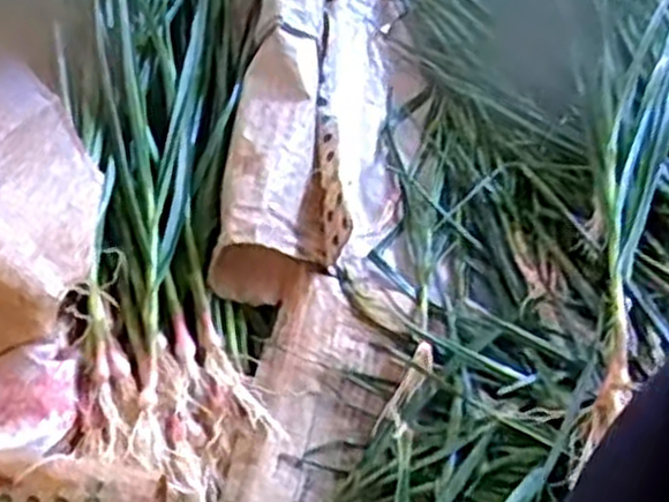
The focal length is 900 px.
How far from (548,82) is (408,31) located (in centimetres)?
18.4

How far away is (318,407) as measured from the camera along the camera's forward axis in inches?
28.88

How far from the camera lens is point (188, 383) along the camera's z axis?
716 mm

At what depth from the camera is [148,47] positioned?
869mm

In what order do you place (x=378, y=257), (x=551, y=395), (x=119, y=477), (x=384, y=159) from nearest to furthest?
(x=119, y=477)
(x=551, y=395)
(x=378, y=257)
(x=384, y=159)

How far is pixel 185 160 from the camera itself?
2.691ft

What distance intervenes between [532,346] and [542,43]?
1.165ft

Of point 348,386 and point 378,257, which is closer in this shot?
point 348,386

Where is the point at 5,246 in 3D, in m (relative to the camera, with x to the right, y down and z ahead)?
(-0.228, -0.003, 0.619)

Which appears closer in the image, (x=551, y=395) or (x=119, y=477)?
(x=119, y=477)

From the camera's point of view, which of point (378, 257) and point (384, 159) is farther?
point (384, 159)

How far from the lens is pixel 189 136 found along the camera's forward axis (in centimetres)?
83.5

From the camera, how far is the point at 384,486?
0.706m

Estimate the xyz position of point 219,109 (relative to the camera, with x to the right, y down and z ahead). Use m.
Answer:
(-0.111, -0.137, 0.860)

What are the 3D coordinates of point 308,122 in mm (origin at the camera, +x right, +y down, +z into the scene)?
(-24, -118, 824)

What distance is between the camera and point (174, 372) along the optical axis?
71.9 cm

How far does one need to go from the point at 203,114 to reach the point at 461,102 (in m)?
0.270

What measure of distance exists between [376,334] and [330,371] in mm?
54

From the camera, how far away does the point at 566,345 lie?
30.46 inches

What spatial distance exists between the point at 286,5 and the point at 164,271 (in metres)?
0.298

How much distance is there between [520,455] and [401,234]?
23.4 cm

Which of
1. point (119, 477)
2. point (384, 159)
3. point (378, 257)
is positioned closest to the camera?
point (119, 477)

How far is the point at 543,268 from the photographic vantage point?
2.696 feet
